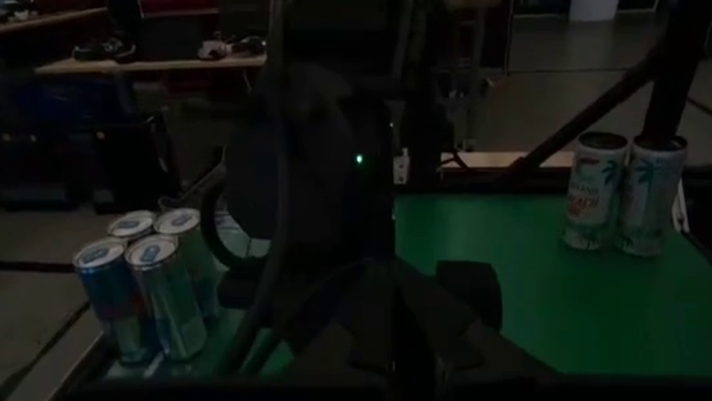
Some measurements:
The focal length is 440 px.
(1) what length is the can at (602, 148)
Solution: Roughly 156 millimetres.
